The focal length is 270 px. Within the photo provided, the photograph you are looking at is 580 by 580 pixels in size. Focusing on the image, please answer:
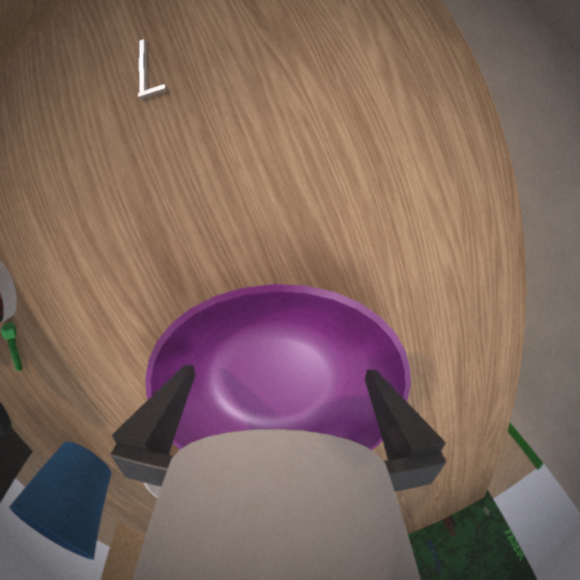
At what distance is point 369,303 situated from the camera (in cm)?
14.5

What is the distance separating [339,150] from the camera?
4.61 inches

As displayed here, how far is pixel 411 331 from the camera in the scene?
0.154 metres

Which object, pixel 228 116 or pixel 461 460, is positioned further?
pixel 461 460

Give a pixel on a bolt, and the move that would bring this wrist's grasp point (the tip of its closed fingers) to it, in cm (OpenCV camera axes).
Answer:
(9, 335), offset (-20.9, -0.6, 0.2)

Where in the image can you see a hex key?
[143, 75]

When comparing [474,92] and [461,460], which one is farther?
[461,460]

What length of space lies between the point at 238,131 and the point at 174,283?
3.27 inches

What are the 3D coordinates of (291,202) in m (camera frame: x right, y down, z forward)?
(0.001, -0.041, 0.125)

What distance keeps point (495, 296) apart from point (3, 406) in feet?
1.598

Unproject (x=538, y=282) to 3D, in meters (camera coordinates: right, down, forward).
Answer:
(0.339, -0.011, 0.264)

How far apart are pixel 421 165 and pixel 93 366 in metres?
0.237

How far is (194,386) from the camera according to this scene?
0.145 meters

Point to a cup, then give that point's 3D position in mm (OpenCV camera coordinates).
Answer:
[76,490], at (-184, 172, 136)

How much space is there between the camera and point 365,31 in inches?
3.68

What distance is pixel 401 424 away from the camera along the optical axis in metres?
0.083

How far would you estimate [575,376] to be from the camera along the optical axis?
21.0cm

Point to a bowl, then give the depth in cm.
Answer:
(279, 364), 15.0 cm

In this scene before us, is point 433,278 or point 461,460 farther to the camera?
point 461,460

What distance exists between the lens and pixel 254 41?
3.72 inches

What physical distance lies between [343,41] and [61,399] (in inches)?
12.45
